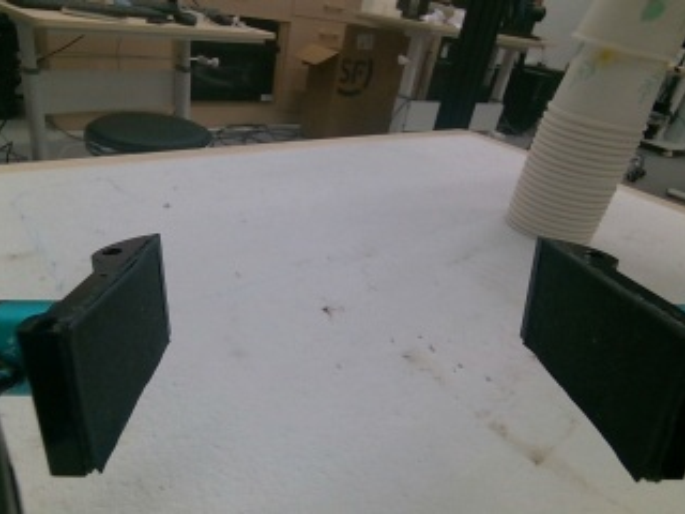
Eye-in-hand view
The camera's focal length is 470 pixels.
Looking at this photo, is the spot at (302,245) farther from the camera than the spot at (206,465)? Answer yes or no.
Yes.

Could you estimate how far the spot at (581,163) is from the camera?
366 millimetres.

Please tell me the depth of the spot at (658,433) as seen from the camera.
71 millimetres.

Judging from the image, how far is the spot at (63,412) from the spot at (653,425)?
84 millimetres.

In terms of distance to the camera, which is greater: the spot at (118,46) or the spot at (63,412)?
The spot at (118,46).

